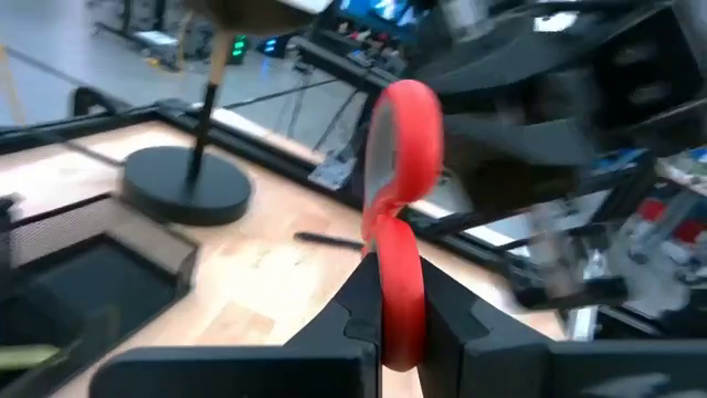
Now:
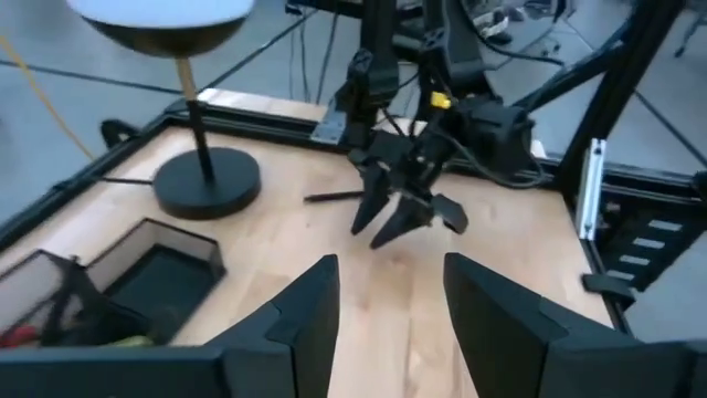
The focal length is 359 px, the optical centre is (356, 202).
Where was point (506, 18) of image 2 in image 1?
hidden
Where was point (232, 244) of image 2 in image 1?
[203, 260]
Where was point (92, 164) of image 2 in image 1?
[50, 122]
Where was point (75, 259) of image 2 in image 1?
[8, 204]
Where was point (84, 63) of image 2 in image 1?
[53, 55]
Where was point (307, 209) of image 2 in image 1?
[298, 245]
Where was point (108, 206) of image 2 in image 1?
[53, 173]
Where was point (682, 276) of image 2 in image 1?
out of view
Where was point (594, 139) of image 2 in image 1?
[591, 251]
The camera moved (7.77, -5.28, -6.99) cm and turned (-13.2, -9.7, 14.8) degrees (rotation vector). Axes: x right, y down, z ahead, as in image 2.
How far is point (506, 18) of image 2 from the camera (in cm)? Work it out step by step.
Match in image 1: hidden, so can't triangulate
Estimated depth ~ 101.7 cm
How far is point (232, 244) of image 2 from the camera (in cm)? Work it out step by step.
Match in image 1: (203, 260)
Lens distortion: small
With the camera's turn undone = (203, 260) rotated by (13.2, 9.7, -14.8) degrees = (280, 204)
Disparity in x = 280 - 232 = 48 px
Pixels from centre = 280 - 356 = -76 px
Depth = (focal length * move right - pixels from centre * move ahead) / disparity = (359 * 7.77 - (-76) * (-6.99)) / 48 = (2789.43 - 531.24) / 48 = 2258.19 / 48 = 47.0 cm
